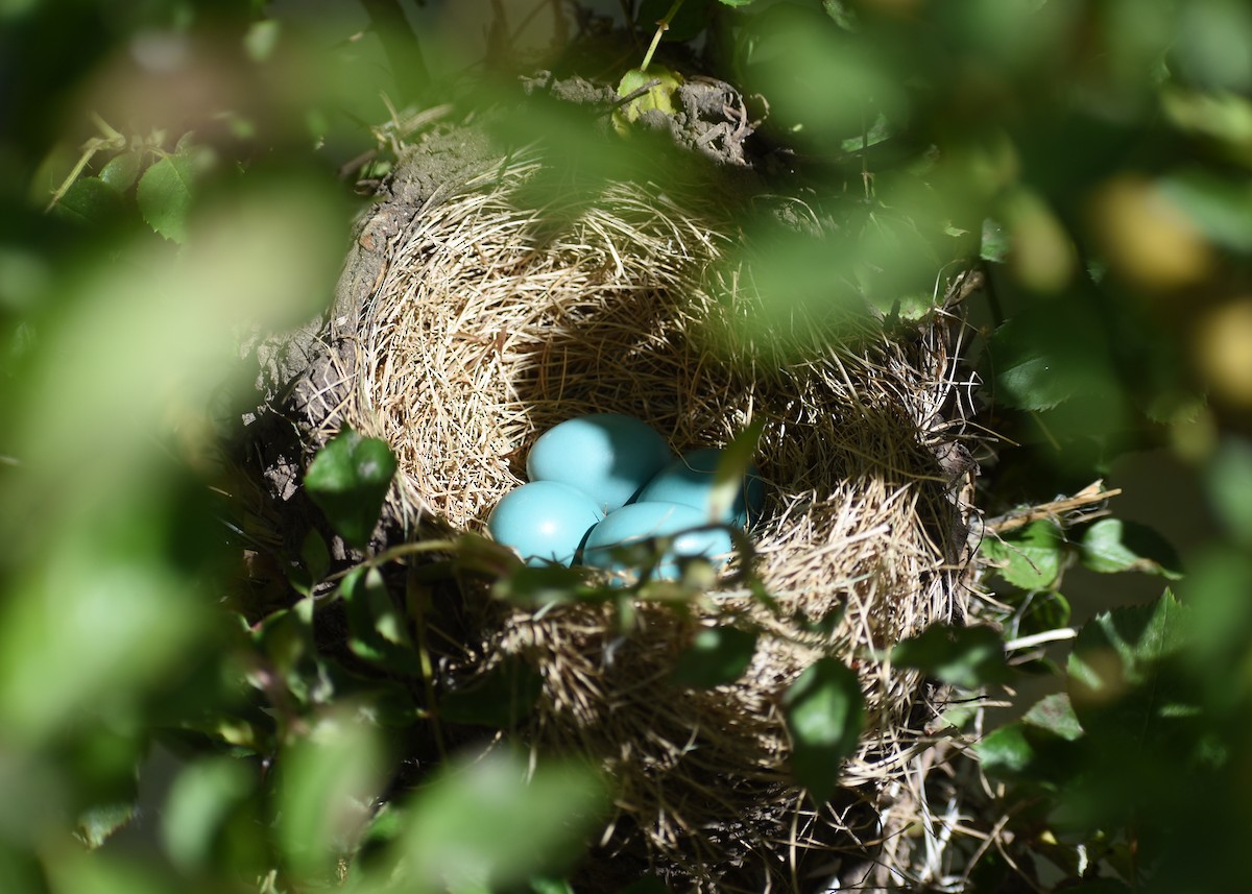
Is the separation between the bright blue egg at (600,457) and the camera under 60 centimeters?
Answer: yep
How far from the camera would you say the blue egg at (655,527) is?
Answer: It's roughly 24.0 centimeters from the lens.
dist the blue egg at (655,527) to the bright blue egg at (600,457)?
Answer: approx 3.0 centimeters
